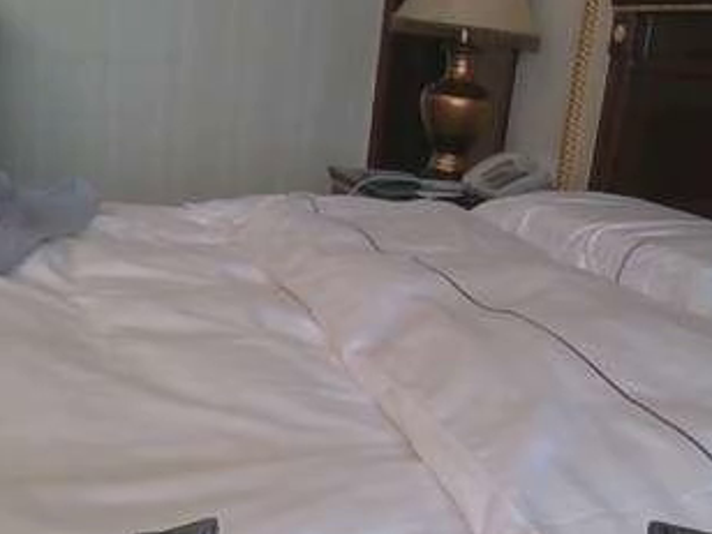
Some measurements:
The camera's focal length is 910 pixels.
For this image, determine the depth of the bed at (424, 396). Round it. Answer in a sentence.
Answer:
Relative to the camera, the bed at (424, 396) sits at a depth of 0.8 m.
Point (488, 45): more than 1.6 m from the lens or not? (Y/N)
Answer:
Y
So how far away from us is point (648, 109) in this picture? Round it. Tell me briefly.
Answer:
Point (648, 109) sits 2.1 m from the camera.
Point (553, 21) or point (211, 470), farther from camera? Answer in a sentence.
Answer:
Of point (553, 21) and point (211, 470), the camera is farther from point (553, 21).
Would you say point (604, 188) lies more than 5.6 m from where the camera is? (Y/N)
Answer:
N
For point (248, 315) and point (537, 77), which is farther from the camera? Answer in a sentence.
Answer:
From the camera's viewpoint, the farther of point (248, 315) and point (537, 77) is point (537, 77).
